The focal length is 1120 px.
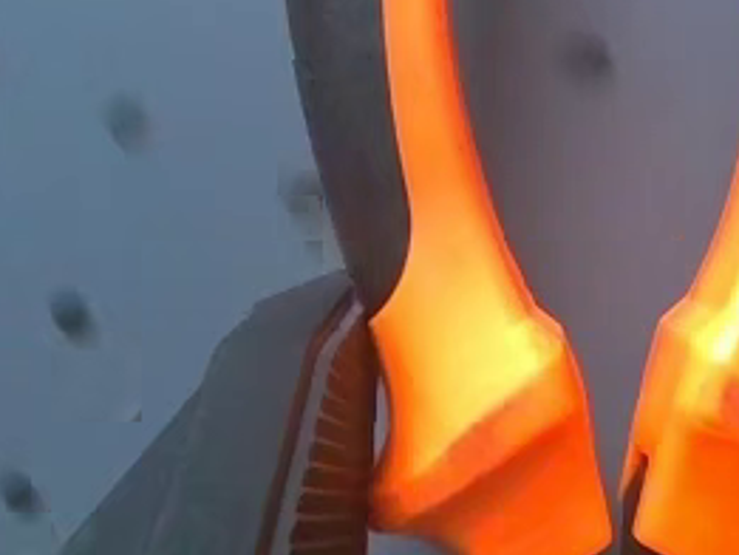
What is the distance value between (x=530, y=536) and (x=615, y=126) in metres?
0.038

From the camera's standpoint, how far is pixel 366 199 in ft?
0.284

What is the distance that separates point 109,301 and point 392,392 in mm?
53

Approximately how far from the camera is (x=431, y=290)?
3.35 inches

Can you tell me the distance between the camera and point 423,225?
0.085 metres

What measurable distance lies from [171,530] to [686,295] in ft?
0.150

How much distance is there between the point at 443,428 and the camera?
0.275 ft

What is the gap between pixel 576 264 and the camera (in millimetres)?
104

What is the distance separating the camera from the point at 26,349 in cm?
13.4

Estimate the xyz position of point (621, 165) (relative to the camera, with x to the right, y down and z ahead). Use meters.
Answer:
(0.023, -0.010, 0.102)

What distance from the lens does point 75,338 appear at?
5.17 inches

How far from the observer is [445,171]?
0.085 m

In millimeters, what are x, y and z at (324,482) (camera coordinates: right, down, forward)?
(-3, 14, 76)

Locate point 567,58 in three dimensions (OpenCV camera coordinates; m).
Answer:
(0.019, -0.021, 0.103)

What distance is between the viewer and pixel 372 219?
0.087 meters
